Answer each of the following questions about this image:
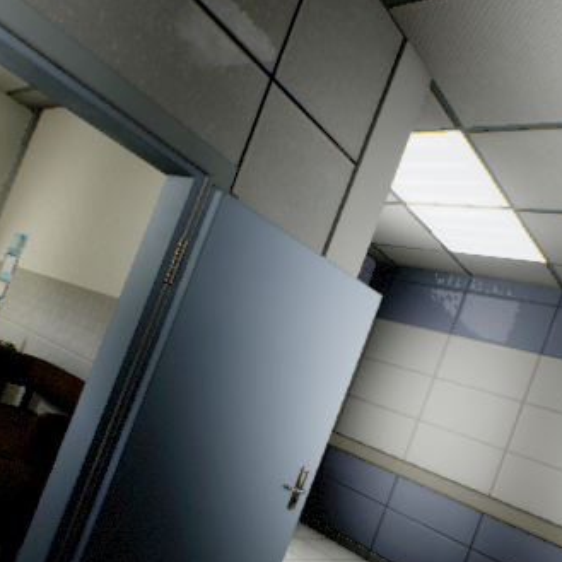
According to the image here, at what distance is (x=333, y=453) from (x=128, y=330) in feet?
15.1

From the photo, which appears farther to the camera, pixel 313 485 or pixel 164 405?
pixel 313 485

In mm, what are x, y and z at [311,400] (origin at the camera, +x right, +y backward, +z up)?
(155, -2624, -599)

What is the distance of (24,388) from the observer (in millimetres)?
4506

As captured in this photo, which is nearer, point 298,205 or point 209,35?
point 209,35

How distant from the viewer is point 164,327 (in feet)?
7.07

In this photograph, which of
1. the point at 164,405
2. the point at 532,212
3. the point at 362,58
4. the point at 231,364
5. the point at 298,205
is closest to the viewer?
the point at 164,405

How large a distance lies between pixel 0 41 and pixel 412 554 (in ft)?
17.2

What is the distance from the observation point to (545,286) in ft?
17.7

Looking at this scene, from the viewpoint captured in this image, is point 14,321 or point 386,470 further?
point 386,470

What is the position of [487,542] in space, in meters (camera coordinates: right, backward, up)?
(1.95, -4.71, -2.46)

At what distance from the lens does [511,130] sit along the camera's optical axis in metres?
3.33

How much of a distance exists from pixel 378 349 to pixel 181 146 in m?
4.68

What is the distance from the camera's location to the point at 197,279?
218 centimetres

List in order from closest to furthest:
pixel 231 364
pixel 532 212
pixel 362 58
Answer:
pixel 231 364 < pixel 362 58 < pixel 532 212

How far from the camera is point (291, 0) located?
8.15 ft

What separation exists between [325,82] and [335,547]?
4688mm

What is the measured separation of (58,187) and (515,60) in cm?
416

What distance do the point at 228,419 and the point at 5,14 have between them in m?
1.55

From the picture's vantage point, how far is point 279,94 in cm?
250

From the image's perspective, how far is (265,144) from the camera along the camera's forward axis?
2476 mm

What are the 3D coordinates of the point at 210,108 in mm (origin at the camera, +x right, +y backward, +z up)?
(-260, -2270, 635)

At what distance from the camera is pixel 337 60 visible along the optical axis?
2712mm
